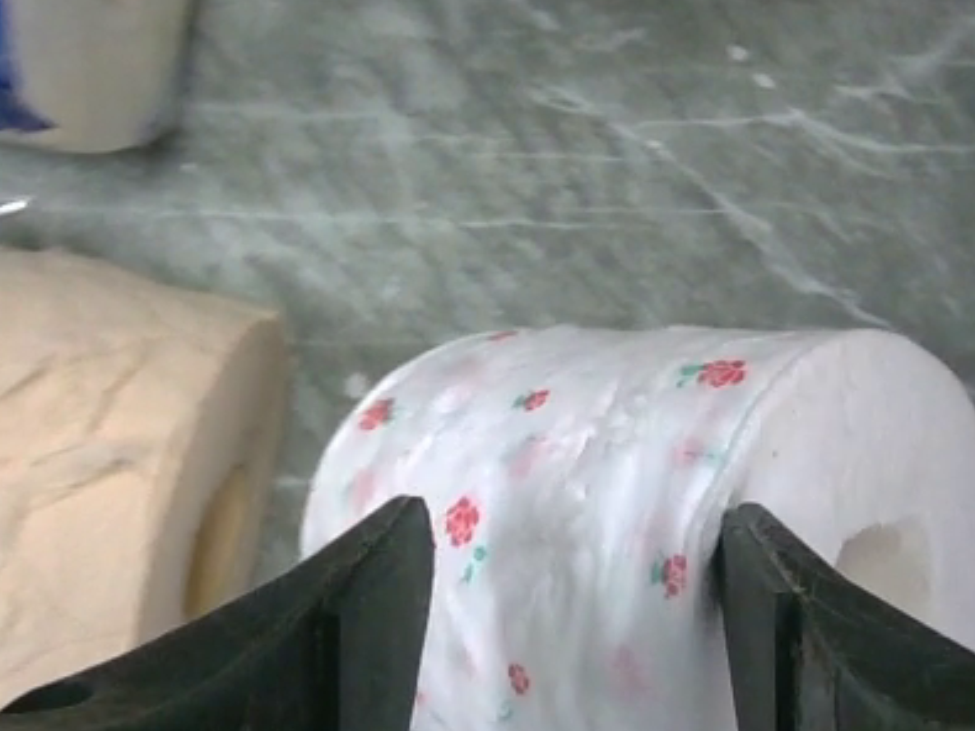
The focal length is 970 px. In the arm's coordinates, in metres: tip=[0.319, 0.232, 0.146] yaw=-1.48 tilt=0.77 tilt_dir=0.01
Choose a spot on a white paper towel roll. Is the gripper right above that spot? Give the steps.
White paper towel roll: at (576, 458)
Going straight down, the gripper lands at: (587, 492)
Error right in the image ≈ -0.002 m
Error up in the image ≈ 0.005 m
Image right, in the arm's axes = (cos(yaw), sin(yaw)) = (cos(-1.48), sin(-1.48)) = (0.091, -0.996)
Image up, in the arm's axes = (-sin(yaw), cos(yaw)) = (0.996, 0.091)
Move = error right × image right + error up × image up = -0.002 × (0.091, -0.996) + 0.005 × (0.996, 0.091) = (0.005, 0.002) m
New position = tip + move = (0.319, 0.232) + (0.005, 0.002) = (0.324, 0.234) m
Distance to move = √(0.005² + 0.002²) = 0.005 m
Lined up (within 0.02 m)? 0.005 < 0.02, so yes
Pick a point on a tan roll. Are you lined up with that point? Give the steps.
Tan roll: at (43, 433)
Going straight down, the gripper lands at: (587, 492)
Error right in the image ≈ -0.101 m
Error up in the image ≈ 0.007 m
Image right, in the arm's axes = (cos(yaw), sin(yaw)) = (cos(-1.48), sin(-1.48)) = (0.091, -0.996)
Image up, in the arm's axes = (-sin(yaw), cos(yaw)) = (0.996, 0.091)
Move = error right × image right + error up × image up = -0.101 × (0.091, -0.996) + 0.007 × (0.996, 0.091) = (-0.002, 0.101) m
New position = tip + move = (0.319, 0.232) + (-0.002, 0.101) = (0.317, 0.333) m
Distance to move = √((-0.002)² + 0.101²) = 0.101 m
Lined up (within 0.02 m)? 0.101 ≥ 0.02, so no
